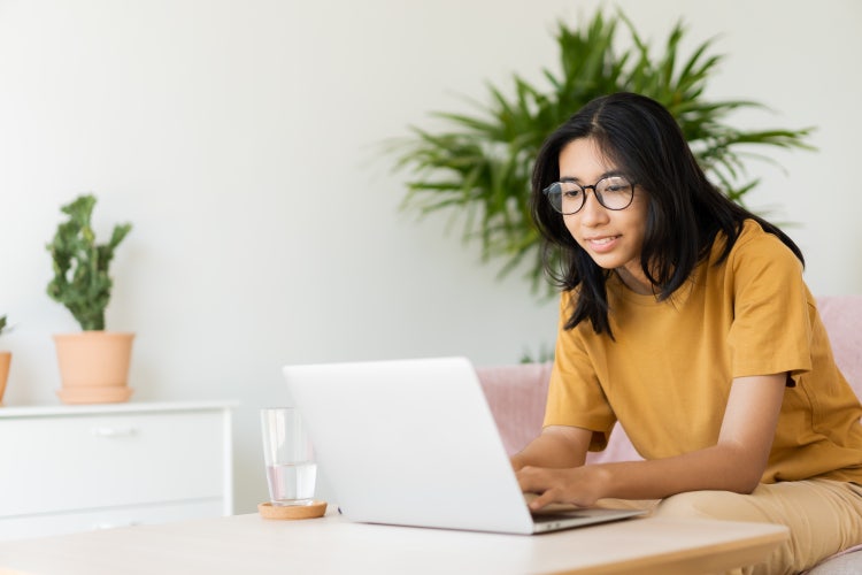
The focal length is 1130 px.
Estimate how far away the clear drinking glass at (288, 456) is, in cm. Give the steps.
Edges: (284, 407), (295, 505)
Real span ≈ 13.0 cm
Span in pixels = √((295 - 284)² + (505 - 407)²) = 99 px
Distance = focal length × real span / span in pixels = 1130 × 13.0 / 99 = 148.4 cm
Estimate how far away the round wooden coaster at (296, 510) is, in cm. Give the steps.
Edges: (258, 512), (326, 510)
Real span ≈ 8.9 cm
Span in pixels = √((326 - 258)² + (512 - 510)²) = 68 px
Distance = focal length × real span / span in pixels = 1130 × 8.9 / 68 = 147.9 cm
